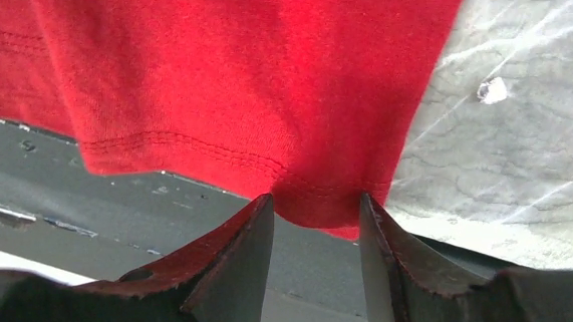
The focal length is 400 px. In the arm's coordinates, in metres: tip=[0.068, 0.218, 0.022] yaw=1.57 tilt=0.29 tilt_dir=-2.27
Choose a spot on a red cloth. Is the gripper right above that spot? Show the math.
Red cloth: pixel (251, 56)
Going straight down, the gripper lands at: (316, 199)
Error right in the picture ≈ -0.021 m
Error up in the picture ≈ 0.055 m
Picture right, in the arm's axes = (cos(yaw), sin(yaw)) = (cos(1.57), sin(1.57)) = (0.001, 1.000)
Picture up, in the arm's axes = (-sin(yaw), cos(yaw)) = (-1.000, 0.001)
Move = error right · picture right + error up · picture up = -0.021 · (0.001, 1.000) + 0.055 · (-1.000, 0.001) = (-0.055, -0.021) m
Goal = tip + move = (0.068, 0.218) + (-0.055, -0.021) = (0.013, 0.197) m
Distance to move = √((-0.055)² + (-0.021)²) = 0.059 m
Lined up (within 0.02 m)? 0.059 ≥ 0.02, so no
